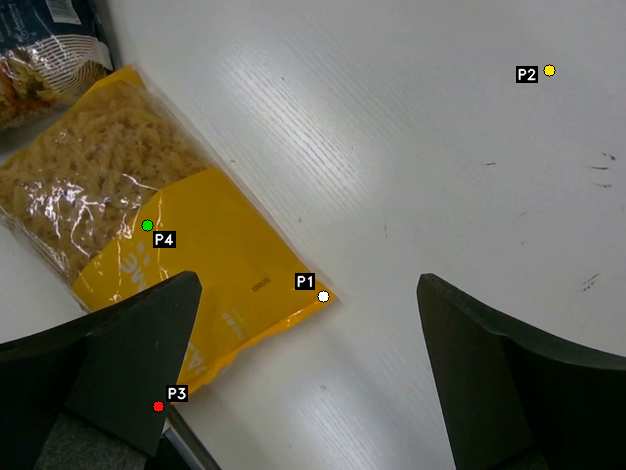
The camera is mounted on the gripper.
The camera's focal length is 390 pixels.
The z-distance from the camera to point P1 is 30.6 cm.
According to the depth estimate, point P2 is 29.8 cm from the camera.
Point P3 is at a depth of 11.5 cm.
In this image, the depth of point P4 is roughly 28.7 cm.
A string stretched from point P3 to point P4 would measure 19.9 cm.
